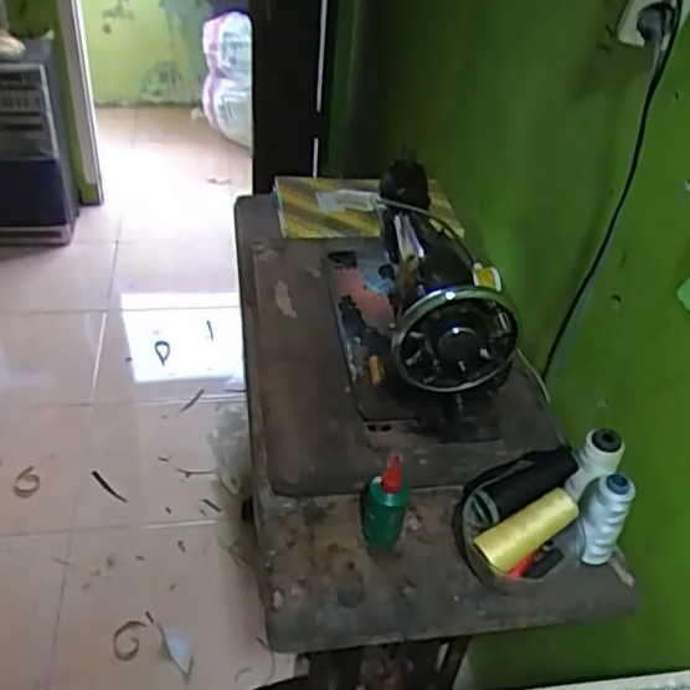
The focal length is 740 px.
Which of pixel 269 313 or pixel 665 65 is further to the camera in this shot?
pixel 269 313

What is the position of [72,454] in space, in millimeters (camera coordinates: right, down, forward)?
(-655, 264, 1772)

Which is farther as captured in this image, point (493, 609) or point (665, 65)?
point (493, 609)

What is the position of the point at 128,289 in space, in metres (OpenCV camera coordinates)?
(-0.812, -0.207, 2.762)

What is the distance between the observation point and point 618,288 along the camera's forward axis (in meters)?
0.85

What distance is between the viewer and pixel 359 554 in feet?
2.54

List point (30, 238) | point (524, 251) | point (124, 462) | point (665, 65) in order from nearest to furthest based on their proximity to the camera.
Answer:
point (665, 65), point (524, 251), point (124, 462), point (30, 238)

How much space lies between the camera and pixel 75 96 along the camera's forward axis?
7.964 feet

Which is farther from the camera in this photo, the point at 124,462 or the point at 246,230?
the point at 124,462

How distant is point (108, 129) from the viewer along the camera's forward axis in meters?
2.66

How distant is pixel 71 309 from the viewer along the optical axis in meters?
2.24

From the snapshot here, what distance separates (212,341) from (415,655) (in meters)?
1.10

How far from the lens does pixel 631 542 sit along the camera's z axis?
34.39 inches

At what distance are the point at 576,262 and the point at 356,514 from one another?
1.537ft

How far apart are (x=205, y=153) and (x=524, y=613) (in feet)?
7.80

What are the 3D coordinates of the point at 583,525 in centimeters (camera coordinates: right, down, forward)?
(24.6, 18.6, 75.9)

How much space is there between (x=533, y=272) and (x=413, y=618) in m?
0.60

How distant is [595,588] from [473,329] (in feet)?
0.96

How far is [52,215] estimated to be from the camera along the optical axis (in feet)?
7.68

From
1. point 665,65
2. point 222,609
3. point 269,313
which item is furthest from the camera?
point 222,609

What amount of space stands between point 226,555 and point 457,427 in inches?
34.80

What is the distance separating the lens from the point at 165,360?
2084 mm

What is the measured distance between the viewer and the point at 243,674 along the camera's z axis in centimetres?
139.2
